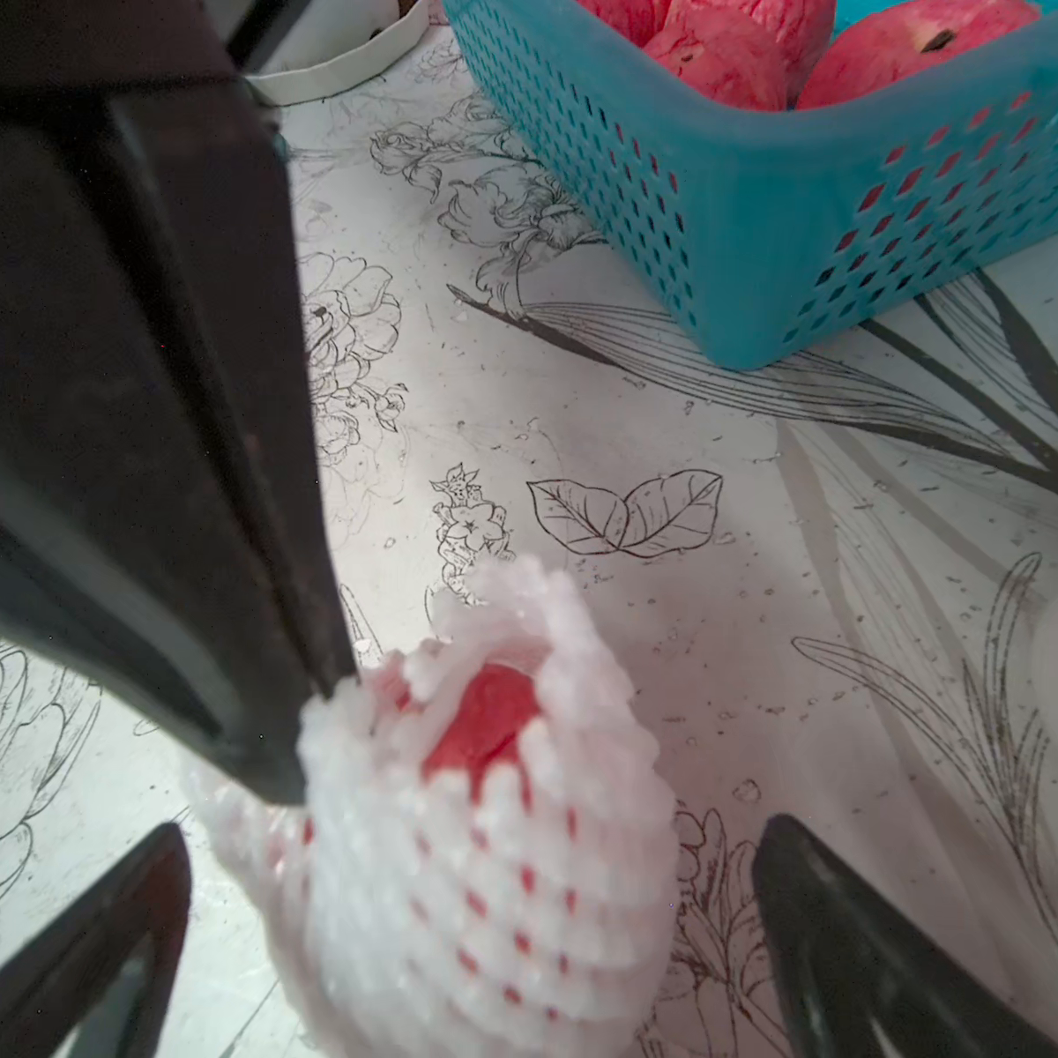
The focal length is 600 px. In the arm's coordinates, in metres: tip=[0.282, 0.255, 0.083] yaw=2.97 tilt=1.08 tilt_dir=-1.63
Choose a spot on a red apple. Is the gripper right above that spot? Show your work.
Red apple: pixel (917, 34)
Where the gripper would land: (529, 897)
Gap right in the image ≈ 0.140 m
Gap up in the image ≈ 0.207 m
Image right, in the arm's axes = (cos(yaw), sin(yaw)) = (cos(2.97), sin(2.97)) = (-0.985, 0.171)
Image up, in the arm's axes = (-sin(yaw), cos(yaw)) = (-0.171, -0.985)
Move = gap right × image right + gap up × image up = 0.140 × (-0.985, 0.171) + 0.207 × (-0.171, -0.985) = (-0.173, -0.180) m
Target = tip + move = (0.282, 0.255) + (-0.173, -0.180) = (0.109, 0.075) m
Distance to move = √((-0.173)² + (-0.180)²) = 0.250 m
Lined up (within 0.02 m)? 0.250 ≥ 0.02, so no
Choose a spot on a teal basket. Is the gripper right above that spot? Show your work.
Teal basket: pixel (787, 222)
Where the gripper would land: (529, 897)
Gap right in the image ≈ 0.080 m
Gap up in the image ≈ 0.128 m
Image right, in the arm's axes = (cos(yaw), sin(yaw)) = (cos(2.97), sin(2.97)) = (-0.985, 0.171)
Image up, in the arm's axes = (-sin(yaw), cos(yaw)) = (-0.171, -0.985)
Move = gap right × image right + gap up × image up = 0.080 × (-0.985, 0.171) + 0.128 × (-0.171, -0.985) = (-0.101, -0.112) m
Target = tip + move = (0.282, 0.255) + (-0.101, -0.112) = (0.181, 0.143) m
Distance to move = √((-0.101)² + (-0.112)²) = 0.151 m
Lined up (within 0.02 m)? 0.151 ≥ 0.02, so no
